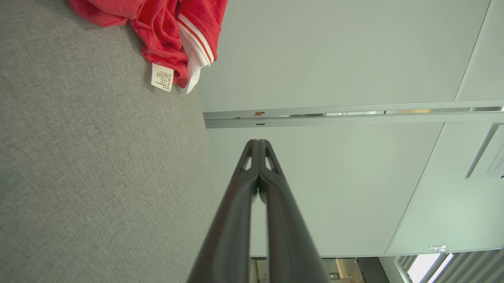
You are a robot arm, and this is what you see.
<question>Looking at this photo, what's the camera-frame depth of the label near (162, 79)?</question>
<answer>Approx. 9.1 in</answer>
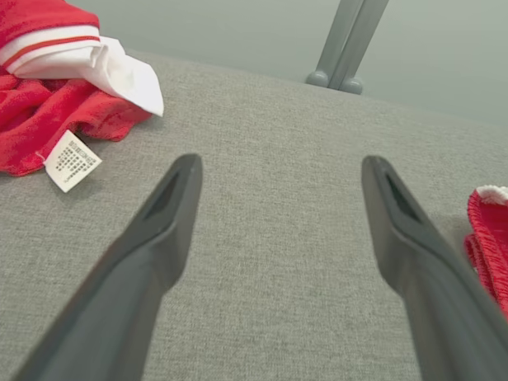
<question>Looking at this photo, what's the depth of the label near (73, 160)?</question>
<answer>Approx. 8.9 in</answer>
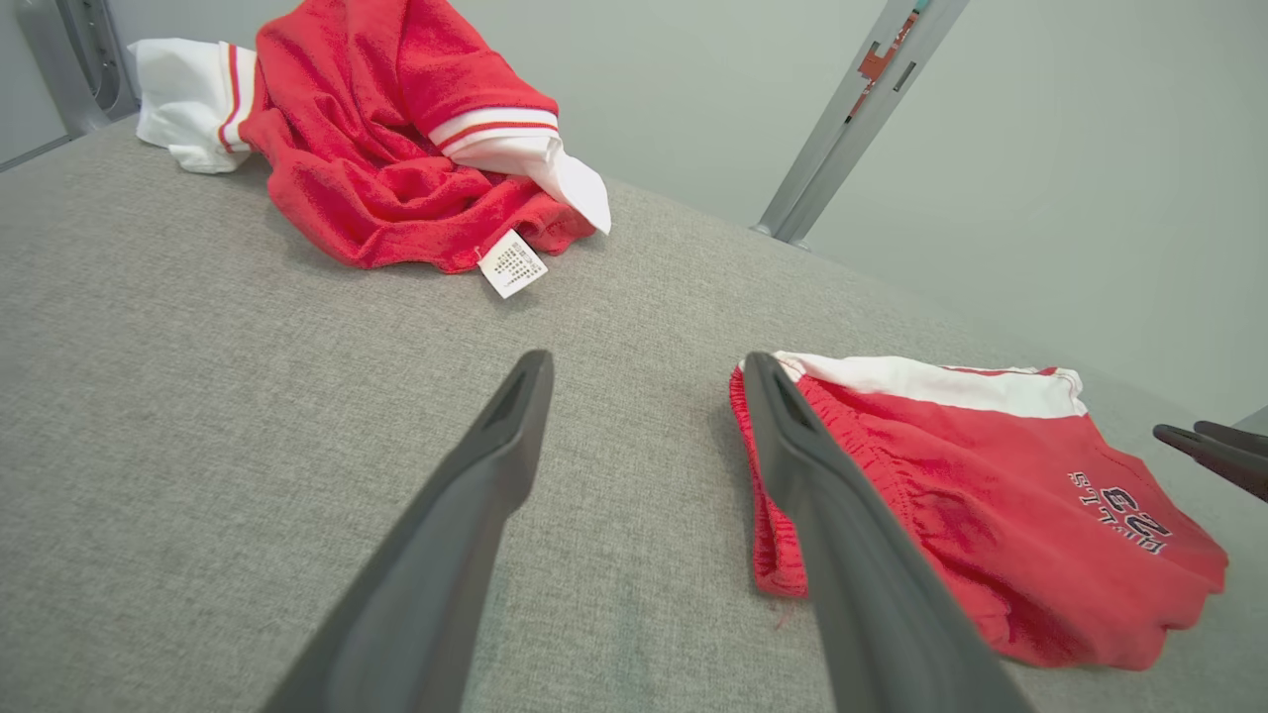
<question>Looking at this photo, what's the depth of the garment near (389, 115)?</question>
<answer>Approx. 10.0 in</answer>
